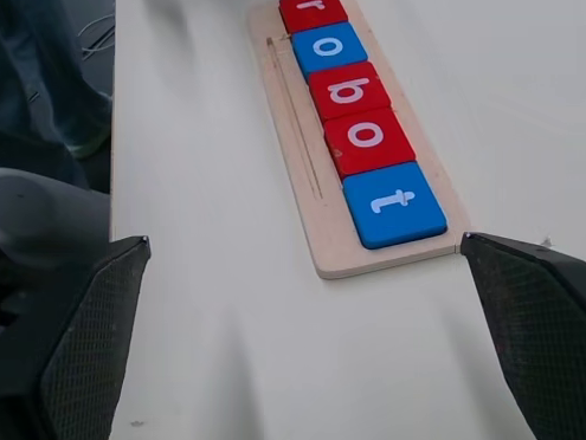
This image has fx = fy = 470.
In the depth comparison of the spot at (213, 293) and the spot at (15, 241), the closer one is the spot at (213, 293).
From the camera, the spot at (204, 44) is more distant than the spot at (213, 228) by 0.061 meters.
The camera is separated from the spot at (282, 205) by 0.200 meters.
